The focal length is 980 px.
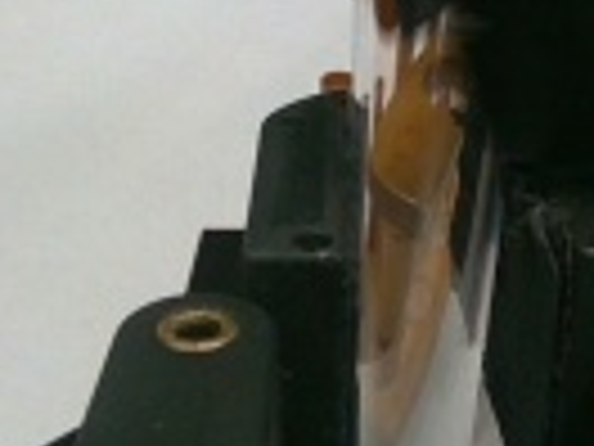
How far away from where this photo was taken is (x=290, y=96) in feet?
1.227

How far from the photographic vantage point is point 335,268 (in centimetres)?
7.6

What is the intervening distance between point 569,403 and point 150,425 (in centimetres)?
3.3

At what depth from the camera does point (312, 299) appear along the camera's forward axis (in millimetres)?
77

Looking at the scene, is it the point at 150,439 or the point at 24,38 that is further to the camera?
the point at 24,38

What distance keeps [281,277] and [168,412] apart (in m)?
0.016

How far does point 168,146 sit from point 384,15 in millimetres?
287

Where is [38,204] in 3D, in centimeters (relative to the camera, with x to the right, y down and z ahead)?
(-8.5, -0.6, 32.6)

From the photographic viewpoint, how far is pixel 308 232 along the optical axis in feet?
0.260

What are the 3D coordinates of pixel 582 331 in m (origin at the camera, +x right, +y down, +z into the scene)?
(0.022, 0.008, 0.074)

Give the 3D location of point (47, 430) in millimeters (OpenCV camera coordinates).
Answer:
(-64, 53, 259)

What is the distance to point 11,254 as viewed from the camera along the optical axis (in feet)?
1.013

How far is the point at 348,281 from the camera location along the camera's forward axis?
7.8cm

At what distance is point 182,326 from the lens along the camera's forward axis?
0.239ft

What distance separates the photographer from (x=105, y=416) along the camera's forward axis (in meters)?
0.064

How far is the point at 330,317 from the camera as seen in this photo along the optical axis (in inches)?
3.05

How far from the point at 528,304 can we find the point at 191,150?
276mm

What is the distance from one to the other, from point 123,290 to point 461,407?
8.49 inches
